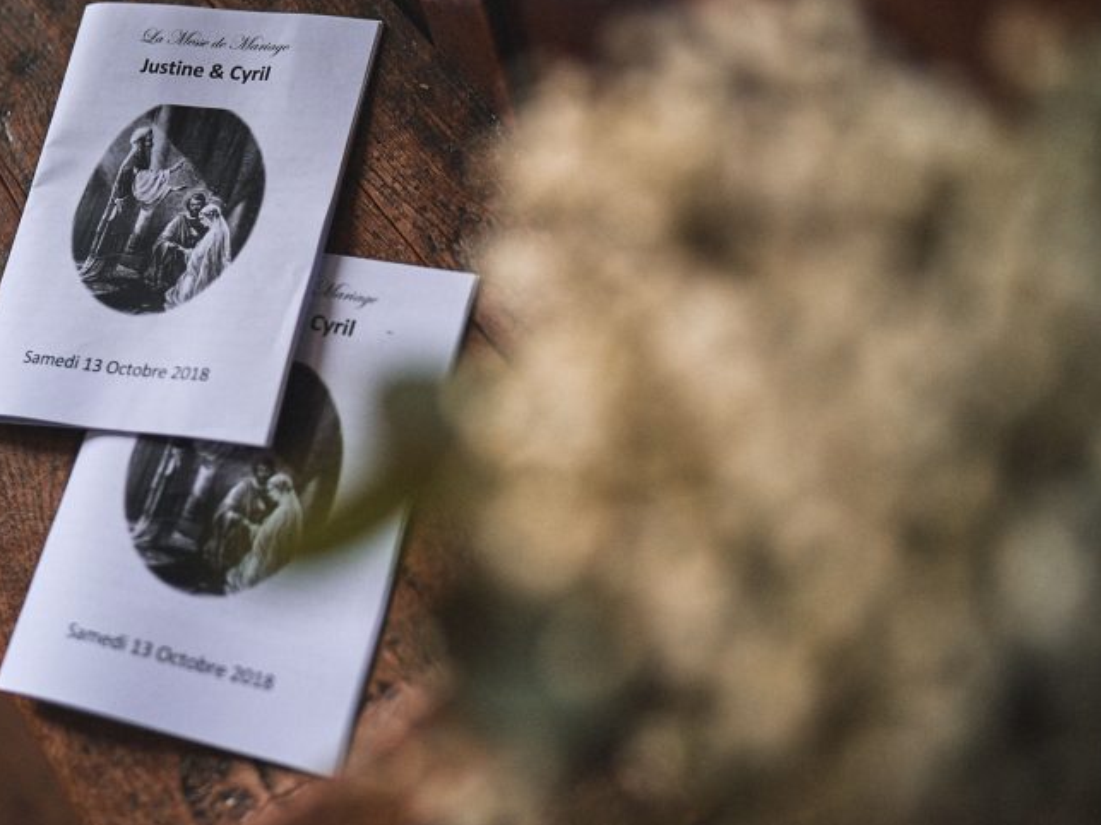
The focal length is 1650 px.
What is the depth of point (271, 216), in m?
0.716
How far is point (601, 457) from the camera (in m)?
0.475
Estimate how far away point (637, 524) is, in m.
0.469
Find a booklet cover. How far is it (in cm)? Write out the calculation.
Pixel: (226, 543)
Edge pixels: (119, 718), (442, 271)
Apparent size = √((442 - 119)² + (718 - 271)²) = 551 px
True size ≈ 22.4 cm
Depth = focal length · true size / apparent size = 1650 · 22.4 / 551 = 67.1 cm
